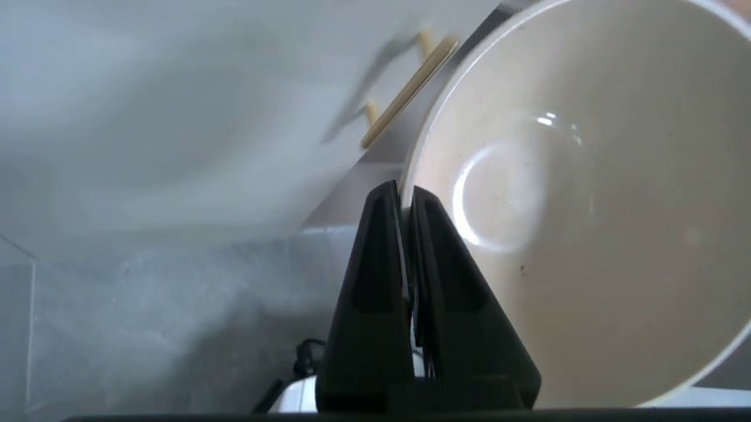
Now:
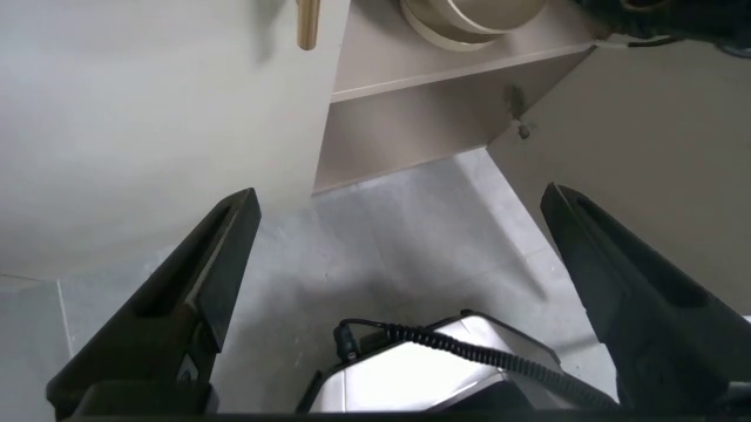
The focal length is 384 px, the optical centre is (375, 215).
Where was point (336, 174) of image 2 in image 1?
[319, 216]
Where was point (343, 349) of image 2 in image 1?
[302, 364]
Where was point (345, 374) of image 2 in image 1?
[303, 383]
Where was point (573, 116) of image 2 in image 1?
hidden
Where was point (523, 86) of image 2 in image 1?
hidden
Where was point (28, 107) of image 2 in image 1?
[171, 144]
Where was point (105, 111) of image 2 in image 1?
[211, 153]
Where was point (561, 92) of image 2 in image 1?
hidden
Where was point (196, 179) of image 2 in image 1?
[227, 204]
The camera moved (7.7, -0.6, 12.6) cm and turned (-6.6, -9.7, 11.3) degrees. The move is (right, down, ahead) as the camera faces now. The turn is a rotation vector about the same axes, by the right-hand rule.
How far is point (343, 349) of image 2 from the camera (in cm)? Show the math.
In image 1: (302, 364)
Lens distortion: small
Corrected for the turn = (302, 364) rotated by (6.6, 9.7, -11.3) degrees = (394, 318)
Shift in x = 394 − 343 = 51 px
Pixels from centre = 394 − 375 = 19 px
Depth = (focal length × move right − pixels from centre × move ahead) ÷ shift = (384 × 7.7 − 19 × 12.6) ÷ 51 = (2956.8 − 239.4) ÷ 51 = 2717.4 ÷ 51 = 53.3 cm
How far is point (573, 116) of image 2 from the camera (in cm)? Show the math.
In image 1: hidden, so can't triangulate
Estimated depth ≈ 55.5 cm
